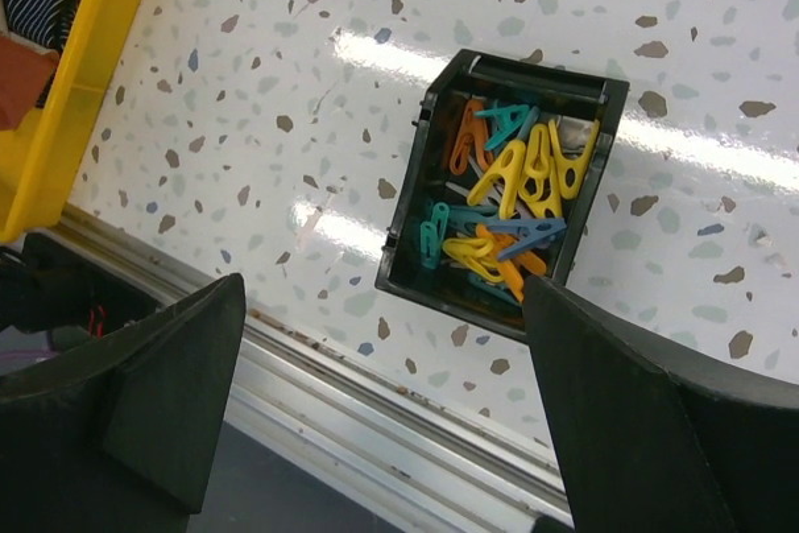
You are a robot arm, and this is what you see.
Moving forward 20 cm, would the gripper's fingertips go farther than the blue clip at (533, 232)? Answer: Yes.
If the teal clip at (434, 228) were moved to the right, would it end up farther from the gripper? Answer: Yes.
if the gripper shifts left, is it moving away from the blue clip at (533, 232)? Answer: Yes.
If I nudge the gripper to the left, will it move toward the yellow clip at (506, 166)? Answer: No.
